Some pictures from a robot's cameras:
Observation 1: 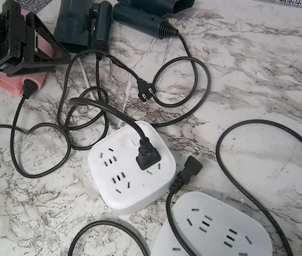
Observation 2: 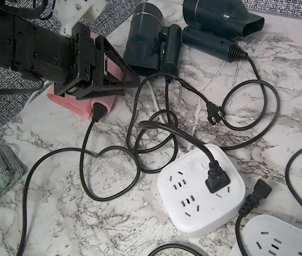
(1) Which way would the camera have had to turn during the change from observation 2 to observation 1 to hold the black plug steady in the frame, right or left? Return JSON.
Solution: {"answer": "left"}
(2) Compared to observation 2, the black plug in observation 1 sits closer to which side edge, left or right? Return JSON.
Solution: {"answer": "left"}
